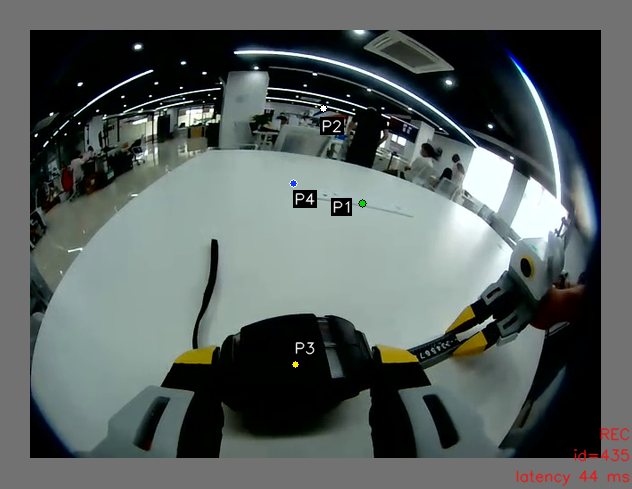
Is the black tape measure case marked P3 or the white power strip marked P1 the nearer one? black tape measure case
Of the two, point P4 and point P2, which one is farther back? point P2
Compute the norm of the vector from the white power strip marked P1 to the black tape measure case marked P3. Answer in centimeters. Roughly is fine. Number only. 42
